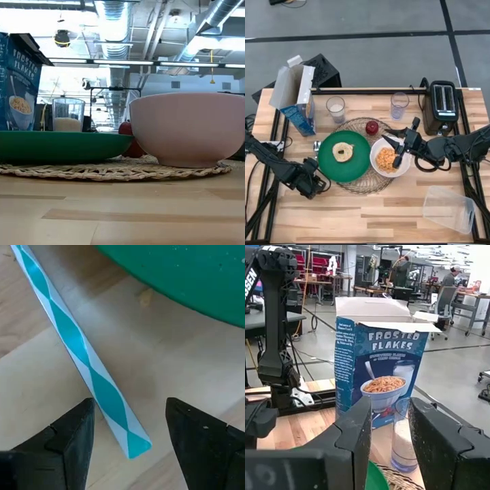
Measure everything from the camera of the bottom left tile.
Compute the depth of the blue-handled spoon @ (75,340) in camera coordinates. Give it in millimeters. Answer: 107
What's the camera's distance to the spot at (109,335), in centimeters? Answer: 11.2
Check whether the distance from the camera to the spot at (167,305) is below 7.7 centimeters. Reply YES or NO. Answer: NO.
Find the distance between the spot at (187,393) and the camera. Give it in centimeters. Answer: 12.0
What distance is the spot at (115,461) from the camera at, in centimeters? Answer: 12.1
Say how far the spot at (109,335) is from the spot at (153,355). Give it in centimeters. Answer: 2.5
